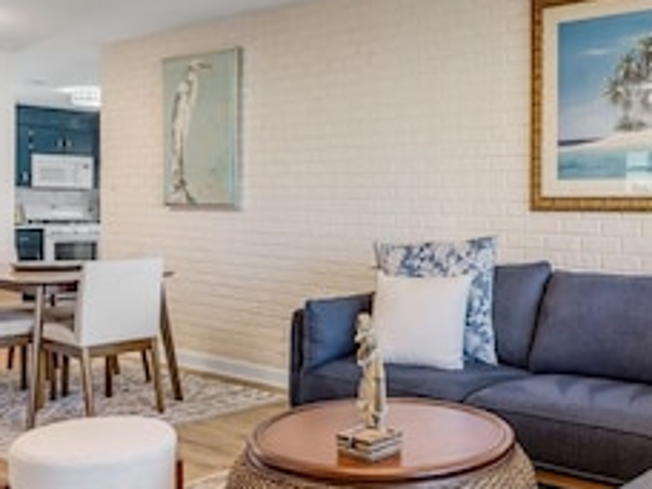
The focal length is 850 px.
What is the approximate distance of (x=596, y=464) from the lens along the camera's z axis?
286cm

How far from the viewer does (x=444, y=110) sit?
438 centimetres

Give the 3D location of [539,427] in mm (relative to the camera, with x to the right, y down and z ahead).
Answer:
(766, 647, 3000)

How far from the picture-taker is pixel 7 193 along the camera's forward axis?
716 centimetres

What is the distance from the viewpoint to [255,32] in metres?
5.44

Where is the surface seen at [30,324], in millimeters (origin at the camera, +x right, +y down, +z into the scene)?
(-1617, 435, 4988)

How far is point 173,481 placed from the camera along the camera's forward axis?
8.96 ft

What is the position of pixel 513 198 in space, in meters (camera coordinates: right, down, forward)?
(0.93, -0.23, 4.11)

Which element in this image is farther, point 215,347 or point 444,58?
point 215,347

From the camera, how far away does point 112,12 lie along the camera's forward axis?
18.1ft

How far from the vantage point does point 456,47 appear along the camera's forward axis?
4323mm

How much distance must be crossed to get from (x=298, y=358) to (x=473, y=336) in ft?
2.53

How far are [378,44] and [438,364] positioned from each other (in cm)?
198

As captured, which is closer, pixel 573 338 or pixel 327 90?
pixel 573 338

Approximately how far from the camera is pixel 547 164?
12.9 ft

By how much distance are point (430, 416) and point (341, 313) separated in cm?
113

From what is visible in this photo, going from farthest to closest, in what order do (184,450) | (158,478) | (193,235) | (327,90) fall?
(193,235)
(327,90)
(184,450)
(158,478)

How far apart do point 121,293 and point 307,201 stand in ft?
3.87

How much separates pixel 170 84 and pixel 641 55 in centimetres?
350

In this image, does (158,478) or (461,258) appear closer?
(158,478)

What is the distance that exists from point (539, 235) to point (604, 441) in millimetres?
1379

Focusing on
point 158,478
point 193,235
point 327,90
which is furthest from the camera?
point 193,235

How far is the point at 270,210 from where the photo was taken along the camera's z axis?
538 centimetres
